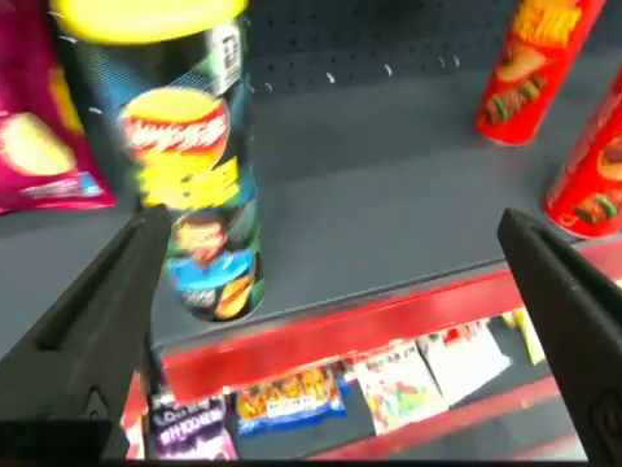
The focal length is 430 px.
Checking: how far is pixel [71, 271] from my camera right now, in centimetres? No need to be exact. Approximately 32 cm
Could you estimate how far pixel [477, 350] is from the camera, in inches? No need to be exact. Approximately 28 in
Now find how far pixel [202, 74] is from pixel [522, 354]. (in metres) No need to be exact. Approximately 0.76 m
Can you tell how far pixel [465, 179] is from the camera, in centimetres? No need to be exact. Approximately 41 cm
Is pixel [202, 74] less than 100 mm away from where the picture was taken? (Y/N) N
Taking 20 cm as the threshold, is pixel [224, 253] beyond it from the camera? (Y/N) Y
